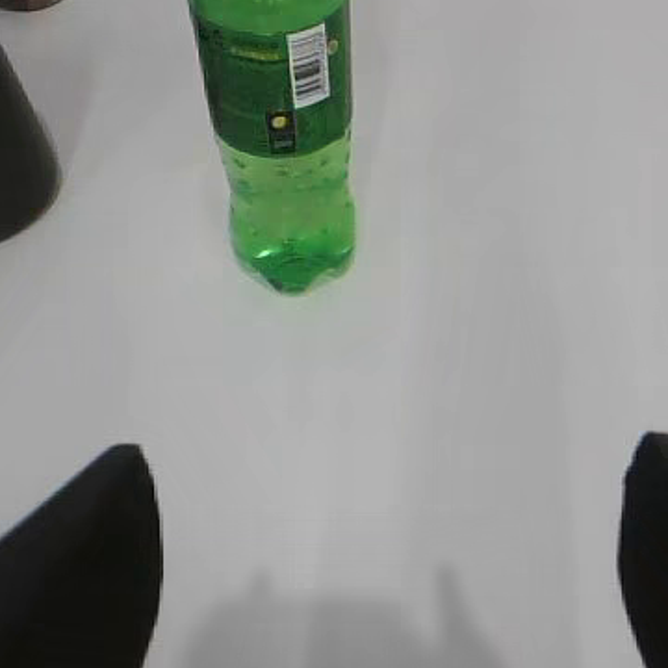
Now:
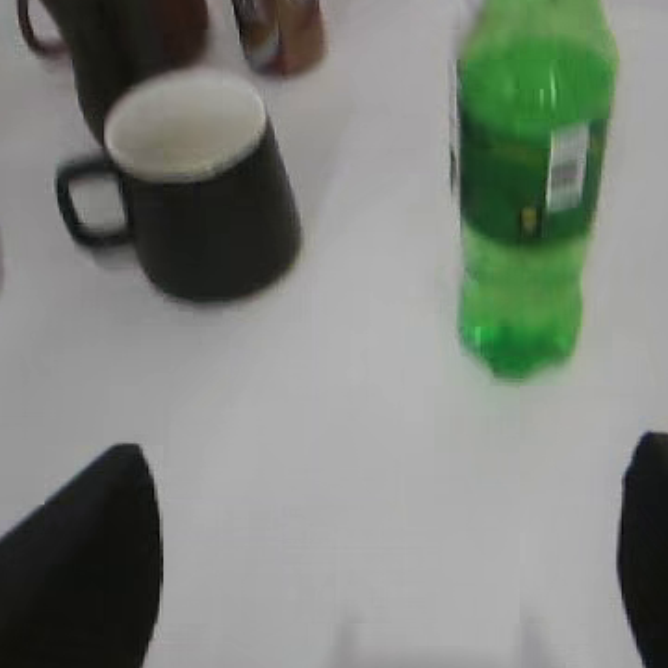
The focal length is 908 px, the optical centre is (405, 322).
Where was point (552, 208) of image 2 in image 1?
[301, 115]
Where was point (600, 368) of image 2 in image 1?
[378, 275]
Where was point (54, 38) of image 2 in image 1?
out of view
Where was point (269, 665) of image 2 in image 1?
hidden
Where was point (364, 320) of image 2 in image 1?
[137, 253]
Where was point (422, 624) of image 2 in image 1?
[220, 542]
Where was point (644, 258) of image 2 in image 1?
[413, 167]
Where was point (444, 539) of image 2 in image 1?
[237, 457]
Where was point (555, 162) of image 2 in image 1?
[296, 66]
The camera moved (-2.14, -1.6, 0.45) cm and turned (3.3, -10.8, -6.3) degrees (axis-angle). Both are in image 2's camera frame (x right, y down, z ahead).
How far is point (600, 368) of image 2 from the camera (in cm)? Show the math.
In image 1: (378, 275)
Lens distortion: small
Without the rotation = (378, 275) rotated by (-3.3, 10.8, 6.3) degrees = (553, 334)
Shift in x = 553 - 600 = -47 px
Pixels from centre = 553 - 405 = 148 px
Depth = (focal length · move right - pixels from centre · move ahead) / shift = (908 · (-2.14) - 148 · 0.45) / (-47) = (-1943.12 - 66.6) / (-47) = -2009.72 / (-47) = 42.8 cm
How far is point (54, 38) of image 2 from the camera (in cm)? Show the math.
In image 1: out of view, so can't triangulate
Estimated depth ≈ 63.6 cm
